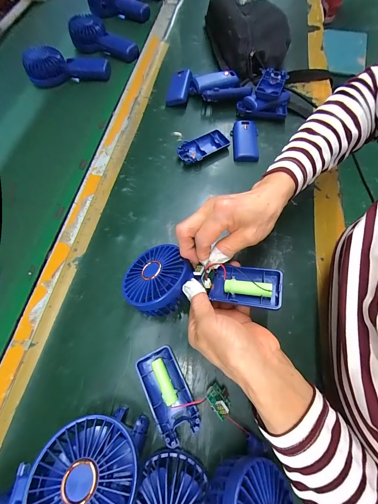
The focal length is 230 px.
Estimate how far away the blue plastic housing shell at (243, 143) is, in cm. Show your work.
Edges: (243, 120), (246, 162)
Actual span ~ 7.6 cm
Span in the image = sqrt((246 - 243)**2 + (162 - 120)**2) = 42 px
Distance = focal length * actual span / span in the image = 230 * 7.6 / 42 = 41.6 cm
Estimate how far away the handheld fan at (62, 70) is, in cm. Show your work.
Edges: (24, 69), (107, 59)
Actual span ~ 18.6 cm
Span in the image = sqrt((107 - 24)**2 + (69 - 59)**2) = 84 px
Distance = focal length * actual span / span in the image = 230 * 18.6 / 84 = 50.9 cm
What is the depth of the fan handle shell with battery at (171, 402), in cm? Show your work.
Edges: (141, 357), (179, 446)
Actual span ~ 11.1 cm
Span in the image = sqrt((179 - 141)**2 + (446 - 357)**2) = 97 px
Distance = focal length * actual span / span in the image = 230 * 11.1 / 97 = 26.3 cm
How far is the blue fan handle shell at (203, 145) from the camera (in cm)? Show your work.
Edges: (178, 156), (227, 138)
Actual span ~ 9.5 cm
Span in the image = sqrt((227 - 178)**2 + (156 - 138)**2) = 52 px
Distance = focal length * actual span / span in the image = 230 * 9.5 / 52 = 42.0 cm
